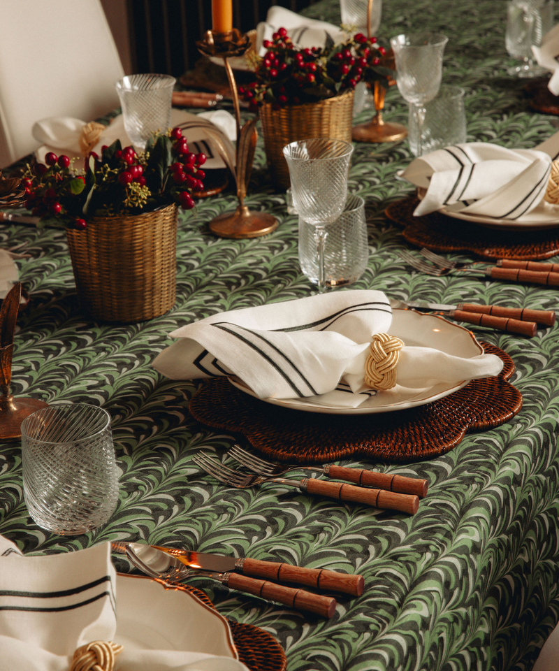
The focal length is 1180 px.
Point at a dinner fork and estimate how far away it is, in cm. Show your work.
Location: (311, 486)
Endpoints: (192, 459), (416, 505)
Apparent span = √((416 − 192)² + (505 − 459)²) = 229 px
Actual span ≈ 21.4 cm
Distance = focal length × actual span ÷ apparent span = 1180 × 21.4 ÷ 229 = 110.3 cm
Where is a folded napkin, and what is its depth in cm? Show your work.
Location: (309, 349)
Endpoints: (158, 354), (499, 360)
Apparent span = √((499 − 158)² + (360 − 354)²) = 341 px
Actual span ≈ 35.1 cm
Distance = focal length × actual span ÷ apparent span = 1180 × 35.1 ÷ 341 = 121.5 cm
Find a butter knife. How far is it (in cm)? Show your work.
Location: (264, 570)
Endpoints: (111, 544), (363, 586)
Apparent span = √((363 − 111)² + (586 − 544)²) = 255 px
Actual span ≈ 21.9 cm
Distance = focal length × actual span ÷ apparent span = 1180 × 21.9 ÷ 255 = 101.3 cm
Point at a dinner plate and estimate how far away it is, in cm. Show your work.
Location: (399, 395)
Endpoints: (254, 397), (474, 336)
Apparent span = √((474 − 254)² + (397 − 336)²) = 228 px
Actual span ≈ 24.5 cm
Distance = focal length × actual span ÷ apparent span = 1180 × 24.5 ÷ 228 = 126.8 cm
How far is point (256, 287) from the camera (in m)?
1.514
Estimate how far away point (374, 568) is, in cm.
102.2
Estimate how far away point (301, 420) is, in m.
1.211
